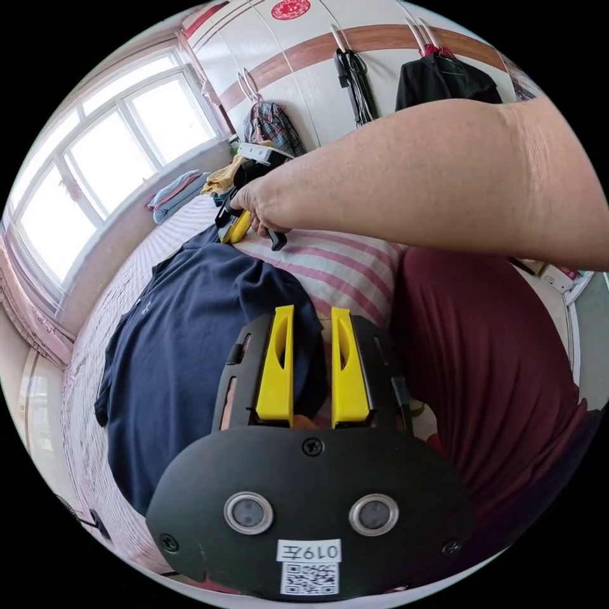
Note to self: check how much farther the spot at (181, 379) is from the camera than the spot at (361, 358).
Answer: 8.9 centimeters
Note to self: check how much farther the spot at (434, 347) is from the camera than the spot at (364, 407).
Answer: 9.0 centimeters
Note to self: check how much farther the spot at (205, 365) is from the camera than the spot at (379, 365).
Answer: 9.3 centimeters
how about the spot at (195, 391), is it farther than 11 centimeters from the camera
Write 1 for yes and 0 for no.
Answer: 1
